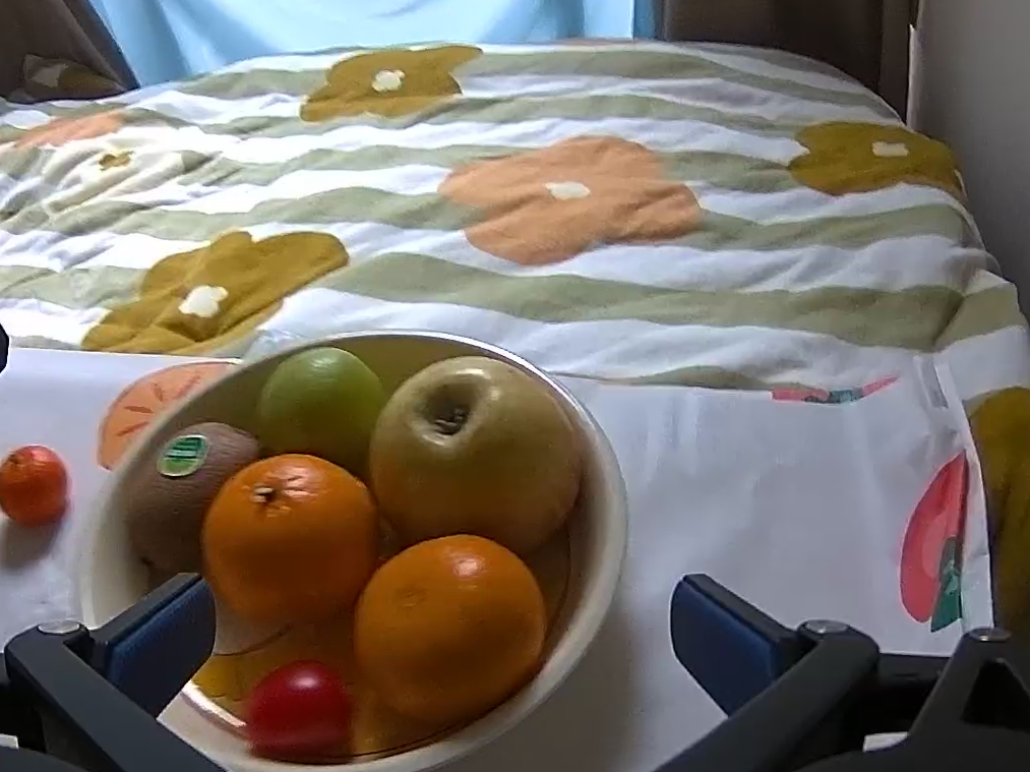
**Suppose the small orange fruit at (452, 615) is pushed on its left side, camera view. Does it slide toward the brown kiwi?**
no

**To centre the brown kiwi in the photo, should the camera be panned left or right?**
left

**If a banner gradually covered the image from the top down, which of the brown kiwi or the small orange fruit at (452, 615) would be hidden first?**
the brown kiwi

